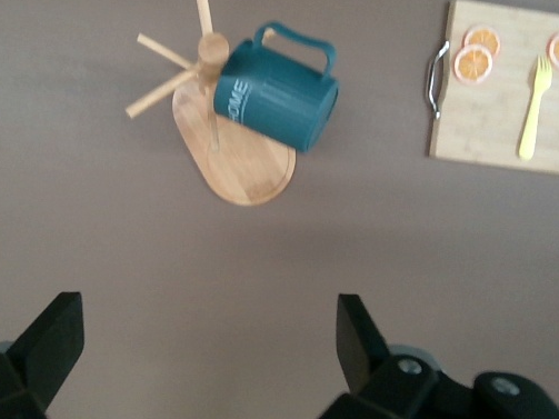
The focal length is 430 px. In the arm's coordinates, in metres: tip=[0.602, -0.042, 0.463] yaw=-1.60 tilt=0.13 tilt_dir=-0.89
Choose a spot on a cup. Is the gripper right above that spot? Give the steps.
Cup: at (269, 91)
Where the gripper would land: (199, 198)
Offset right in the picture: about 0.061 m
Offset up in the picture: about 0.118 m
Picture right, in the arm's axes = (cos(yaw), sin(yaw)) = (cos(-1.60), sin(-1.60)) = (-0.029, -1.000)
Picture up, in the arm's axes = (-sin(yaw), cos(yaw)) = (1.000, -0.029)
Move = offset right * picture right + offset up * picture up = 0.061 * (-0.029, -1.000) + 0.118 * (1.000, -0.029) = (0.116, -0.064) m
New position = tip + move = (0.602, -0.042) + (0.116, -0.064) = (0.718, -0.106) m
Distance to move = sqrt(0.116^2 + (-0.064)^2) = 0.132 m
Lined up (within 0.02 m)? 0.132 >= 0.02, so no
